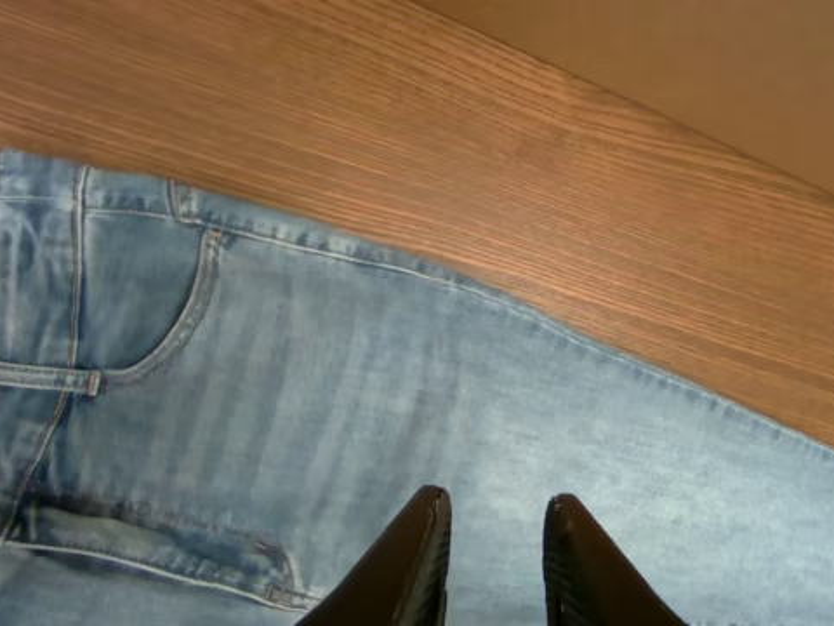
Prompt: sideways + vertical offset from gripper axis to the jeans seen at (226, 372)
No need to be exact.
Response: left: 162 mm, down: 106 mm

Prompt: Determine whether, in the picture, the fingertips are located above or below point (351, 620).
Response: above

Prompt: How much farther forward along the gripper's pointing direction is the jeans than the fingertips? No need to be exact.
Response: 213 mm

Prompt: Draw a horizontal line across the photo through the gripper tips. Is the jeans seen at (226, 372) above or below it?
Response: above

